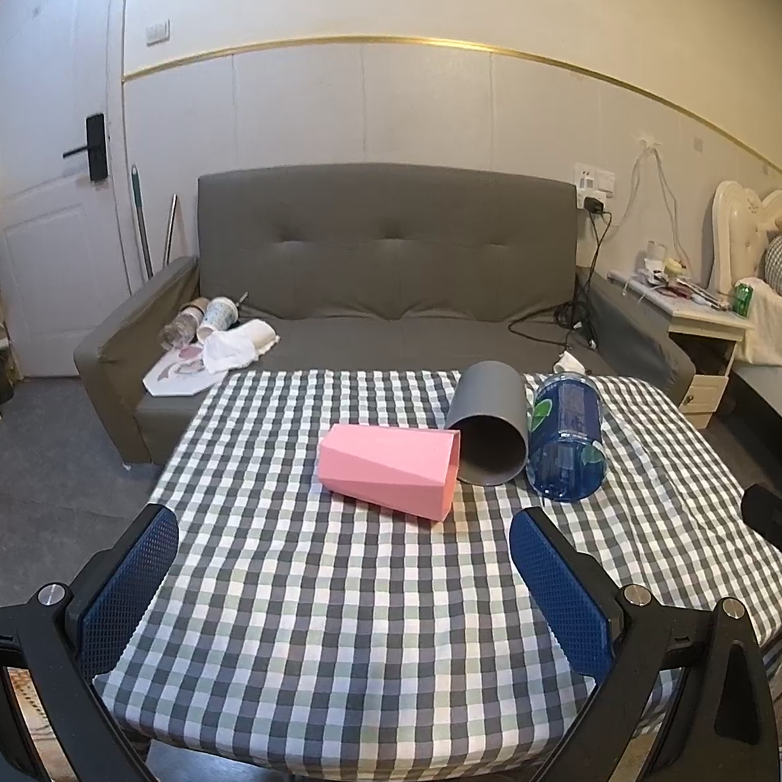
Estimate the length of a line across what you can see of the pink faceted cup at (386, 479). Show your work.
Physical size ≈ 5.7 cm
Opposite edges: (384, 508), (390, 427)
Size in pixels = √((390 - 384)² + (508 - 427)²) = 81 px
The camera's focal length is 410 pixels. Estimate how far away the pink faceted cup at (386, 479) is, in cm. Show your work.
Distance from the camera = focal length × physical size / size in pixels = 410 × 5.7 / 81 = 28.9 cm
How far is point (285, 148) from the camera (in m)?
1.049
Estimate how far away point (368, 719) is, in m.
0.160
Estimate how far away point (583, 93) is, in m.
0.858
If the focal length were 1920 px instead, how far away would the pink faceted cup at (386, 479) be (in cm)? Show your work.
Distance from the camera = focal length × physical size / size in pixels = 1920 × 5.7 / 81 = 135.1 cm
